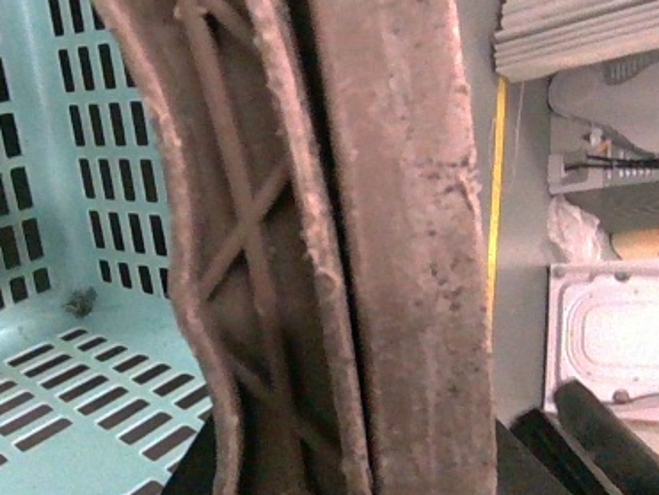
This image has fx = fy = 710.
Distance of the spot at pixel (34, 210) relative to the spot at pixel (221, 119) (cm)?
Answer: 29.9 centimetres
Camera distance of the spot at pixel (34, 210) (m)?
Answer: 0.340 metres
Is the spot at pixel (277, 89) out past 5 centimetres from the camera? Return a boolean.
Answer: true
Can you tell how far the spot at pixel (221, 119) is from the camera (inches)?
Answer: 2.8 inches
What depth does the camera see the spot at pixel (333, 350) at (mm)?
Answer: 68 millimetres
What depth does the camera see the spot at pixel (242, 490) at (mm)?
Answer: 74 millimetres
